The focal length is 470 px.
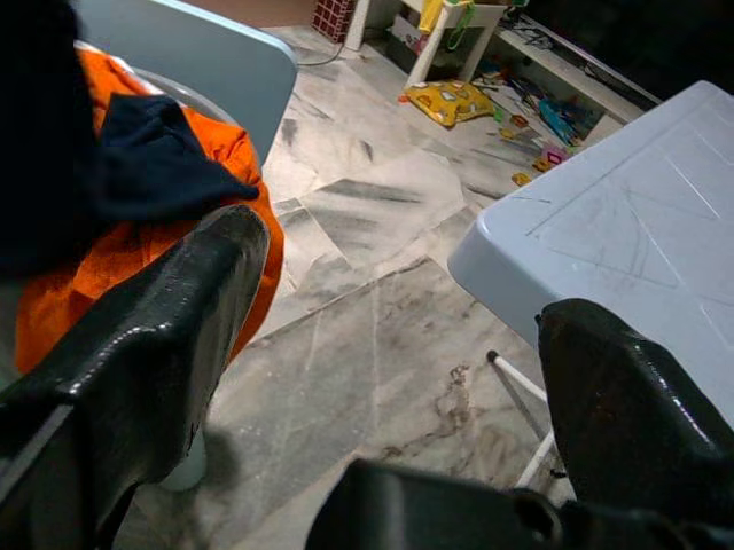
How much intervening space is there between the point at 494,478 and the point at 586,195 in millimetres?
784

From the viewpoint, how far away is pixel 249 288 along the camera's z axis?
8.8 cm

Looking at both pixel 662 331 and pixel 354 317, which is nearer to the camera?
pixel 662 331

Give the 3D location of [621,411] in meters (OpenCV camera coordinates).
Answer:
(0.040, 0.021, 0.072)

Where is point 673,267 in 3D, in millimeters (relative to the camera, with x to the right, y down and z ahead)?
(212, -5, 316)

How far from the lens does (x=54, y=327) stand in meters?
0.30

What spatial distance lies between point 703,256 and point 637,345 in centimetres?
34.2

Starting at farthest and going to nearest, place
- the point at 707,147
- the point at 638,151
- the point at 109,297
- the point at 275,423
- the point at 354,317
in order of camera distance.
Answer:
the point at 354,317, the point at 275,423, the point at 707,147, the point at 638,151, the point at 109,297

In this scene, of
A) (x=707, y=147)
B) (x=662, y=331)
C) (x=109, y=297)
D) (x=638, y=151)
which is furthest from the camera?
(x=707, y=147)

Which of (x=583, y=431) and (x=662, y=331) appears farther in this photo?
(x=662, y=331)

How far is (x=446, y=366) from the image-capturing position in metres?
1.09

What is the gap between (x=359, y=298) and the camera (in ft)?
3.72

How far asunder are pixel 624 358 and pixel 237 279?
0.210ft

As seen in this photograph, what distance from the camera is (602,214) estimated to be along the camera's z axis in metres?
0.33

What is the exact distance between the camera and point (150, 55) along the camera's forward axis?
20.88 inches

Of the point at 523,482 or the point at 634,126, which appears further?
the point at 523,482

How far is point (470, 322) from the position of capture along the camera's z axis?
119.9 centimetres

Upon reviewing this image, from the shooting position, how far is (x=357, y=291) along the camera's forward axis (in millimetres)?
1144

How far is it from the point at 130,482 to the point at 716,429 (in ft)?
0.26

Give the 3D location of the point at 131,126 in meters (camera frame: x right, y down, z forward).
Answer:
(-0.188, -0.120, 0.372)

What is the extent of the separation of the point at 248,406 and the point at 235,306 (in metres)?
0.87

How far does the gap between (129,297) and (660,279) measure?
12.81 inches

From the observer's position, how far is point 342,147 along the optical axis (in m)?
1.50
